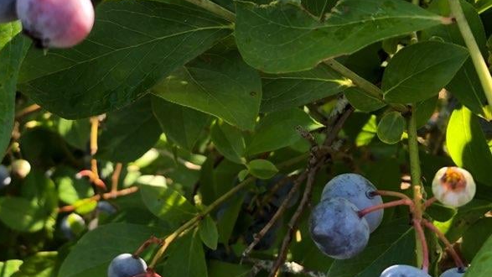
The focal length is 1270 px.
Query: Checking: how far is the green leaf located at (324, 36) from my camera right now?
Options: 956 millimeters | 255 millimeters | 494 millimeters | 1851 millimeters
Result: 255 millimeters
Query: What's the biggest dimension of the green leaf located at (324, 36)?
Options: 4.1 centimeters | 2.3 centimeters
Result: 4.1 centimeters
